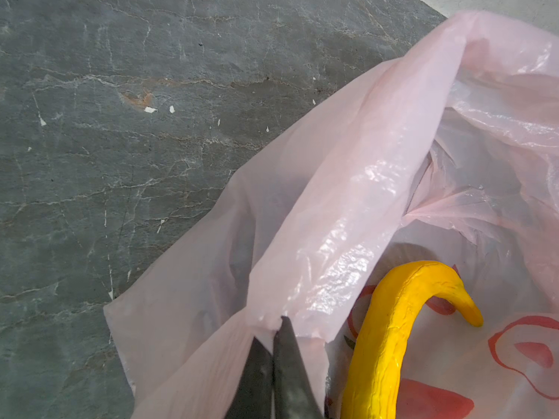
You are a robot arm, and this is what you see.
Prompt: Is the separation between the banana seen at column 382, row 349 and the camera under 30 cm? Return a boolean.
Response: true

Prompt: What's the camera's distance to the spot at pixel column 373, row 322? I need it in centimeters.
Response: roughly 18.6 cm

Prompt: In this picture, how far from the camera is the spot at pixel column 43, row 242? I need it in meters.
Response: roughly 0.134 m

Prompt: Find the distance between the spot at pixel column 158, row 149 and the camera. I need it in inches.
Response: roughly 6.5 in

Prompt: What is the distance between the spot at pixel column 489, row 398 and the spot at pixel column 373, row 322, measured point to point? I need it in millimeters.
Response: roughly 86 mm

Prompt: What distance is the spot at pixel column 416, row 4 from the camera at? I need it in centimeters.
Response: roughly 33.5 cm

